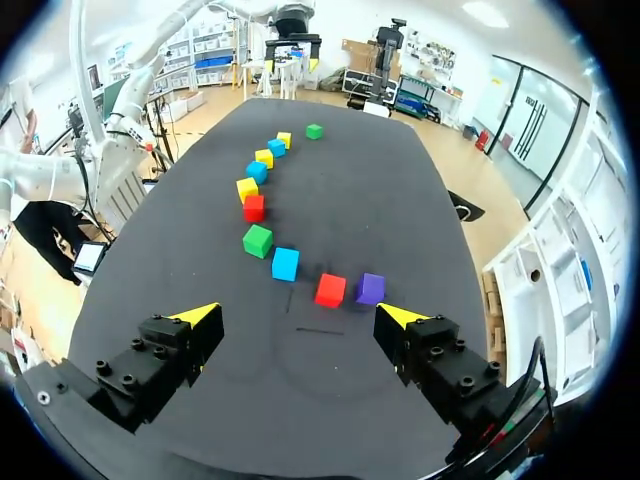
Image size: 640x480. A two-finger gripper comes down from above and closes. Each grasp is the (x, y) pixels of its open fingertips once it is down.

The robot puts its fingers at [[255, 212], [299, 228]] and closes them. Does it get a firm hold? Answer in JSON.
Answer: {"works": false, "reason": "finger_hits_object"}

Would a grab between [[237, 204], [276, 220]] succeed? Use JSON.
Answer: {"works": true}

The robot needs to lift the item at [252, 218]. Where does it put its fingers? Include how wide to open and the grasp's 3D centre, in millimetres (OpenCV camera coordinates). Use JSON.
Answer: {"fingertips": [[239, 212], [271, 212]], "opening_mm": 53, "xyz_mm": [-82, -33, 330]}

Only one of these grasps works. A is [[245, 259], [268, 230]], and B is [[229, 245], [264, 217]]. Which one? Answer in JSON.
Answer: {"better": "A", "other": "misses"}

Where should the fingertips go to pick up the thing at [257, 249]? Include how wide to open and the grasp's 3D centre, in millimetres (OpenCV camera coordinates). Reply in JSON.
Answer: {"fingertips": [[238, 259], [274, 228]], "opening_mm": 72, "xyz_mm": [-72, 14, 294]}

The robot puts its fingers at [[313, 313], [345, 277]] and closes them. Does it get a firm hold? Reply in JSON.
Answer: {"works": true}

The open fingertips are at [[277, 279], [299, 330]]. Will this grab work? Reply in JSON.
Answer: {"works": false, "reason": "misses"}

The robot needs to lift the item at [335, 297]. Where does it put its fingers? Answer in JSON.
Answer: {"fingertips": [[309, 288], [349, 298]]}

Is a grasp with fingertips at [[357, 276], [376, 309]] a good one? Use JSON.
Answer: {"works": true}

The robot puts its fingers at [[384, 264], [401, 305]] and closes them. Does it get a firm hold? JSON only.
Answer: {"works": false, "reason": "misses"}

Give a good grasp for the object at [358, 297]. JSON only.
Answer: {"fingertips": [[349, 288], [386, 294]]}

